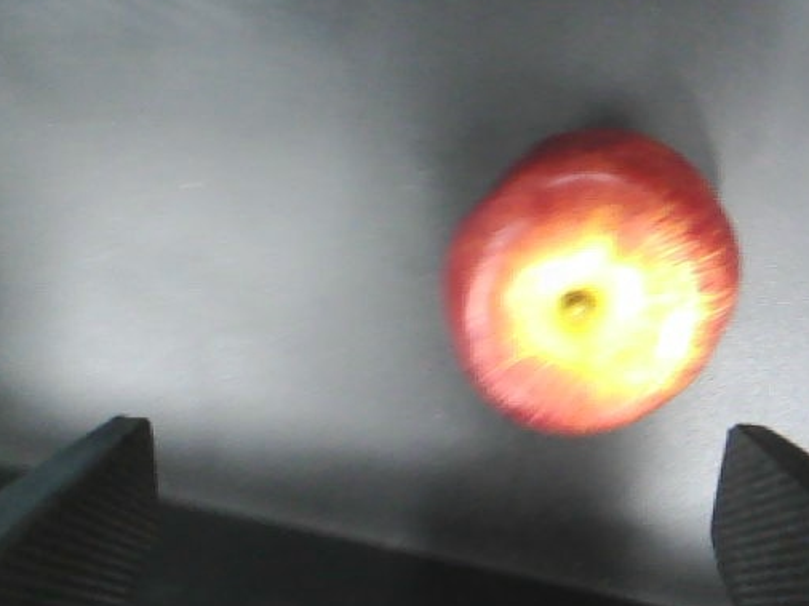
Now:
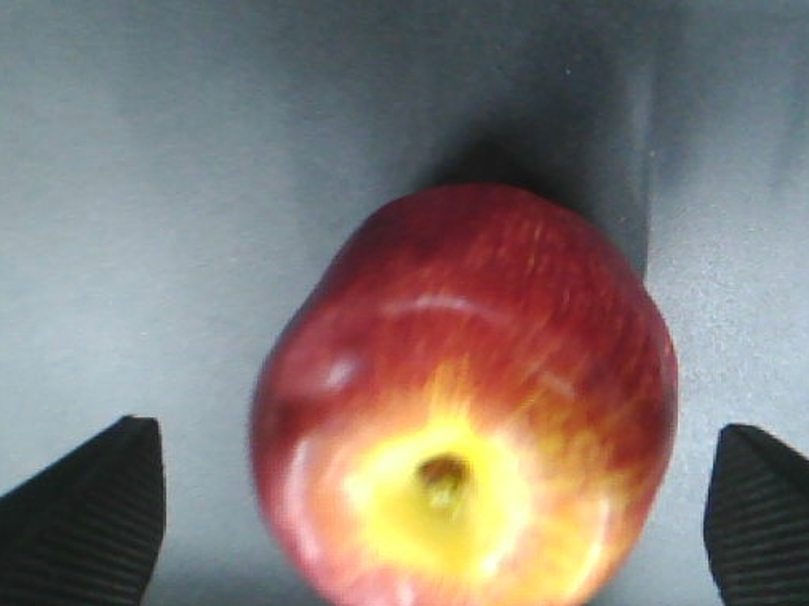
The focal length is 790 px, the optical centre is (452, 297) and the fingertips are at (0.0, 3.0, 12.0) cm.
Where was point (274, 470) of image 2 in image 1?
[465, 284]
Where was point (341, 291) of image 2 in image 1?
[528, 169]
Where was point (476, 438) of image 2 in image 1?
[615, 259]
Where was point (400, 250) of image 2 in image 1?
[571, 147]
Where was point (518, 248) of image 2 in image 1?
[650, 153]
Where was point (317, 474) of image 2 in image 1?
[499, 282]
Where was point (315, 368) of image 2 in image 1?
[506, 212]
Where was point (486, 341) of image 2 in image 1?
[628, 198]
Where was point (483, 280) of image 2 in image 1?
[628, 166]
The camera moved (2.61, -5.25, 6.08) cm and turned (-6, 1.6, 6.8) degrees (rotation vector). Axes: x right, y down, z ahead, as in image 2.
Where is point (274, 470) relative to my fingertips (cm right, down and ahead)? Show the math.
Match in image 1: (465, 284)
Lens distortion: small
With the camera's turn undone = (465, 284) rotated by (6, -1.6, -6.8) degrees = (436, 201)
Parallax in y = 201 - 470 = -269 px
Pixels from centre = 201 - 297 = -96 px
Depth = (focal length * move down - pixels from centre * move ahead) / parallax = (790 * (-5.25) - (-96) * 6.08) / (-269) = (-4147.5 - (-583.68)) / (-269) = -3563.82 / (-269) = 13.2 cm
Right of the camera = (x - centre x) * depth / focal length = (274 - 452) * 13.2 / 790 = -3.0 cm
Down from the camera = (y - centre y) * depth / focal length = (470 - 297) * 13.2 / 790 = 2.9 cm
From the fingertips = (right, down, depth) - fingertips = (-3.0, 2.9, 13.2) - (0.0, 3.0, 12.0) = (-3.0, -0.1, 1.2) cm
Would the fingertips close on that exact spot? maybe
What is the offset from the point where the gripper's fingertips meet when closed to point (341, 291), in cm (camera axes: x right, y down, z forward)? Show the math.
Match in image 1: (528, 169)
Lens distortion: small
With the camera's turn undone = (528, 169) rotated by (6, -1.6, -6.8) degrees = (486, 76)
Parallax in y = 76 - 291 = -215 px
Pixels from centre = 76 - 297 = -221 px
Depth = (focal length * move down - pixels from centre * move ahead) / parallax = (790 * (-5.25) - (-221) * 6.08) / (-215) = (-4147.5 - (-1343.68)) / (-215) = -2803.82 / (-215) = 13.0 cm
Right of the camera = (x - centre x) * depth / focal length = (341 - 452) * 13.0 / 790 = -1.8 cm
Down from the camera = (y - centre y) * depth / focal length = (291 - 297) * 13.0 / 790 = -0.1 cm
From the fingertips = (right, down, depth) - fingertips = (-1.8, -0.1, 13.0) - (0.0, 3.0, 12.0) = (-1.8, -3.1, 1.0) cm
Would the fingertips close on that exact spot? no
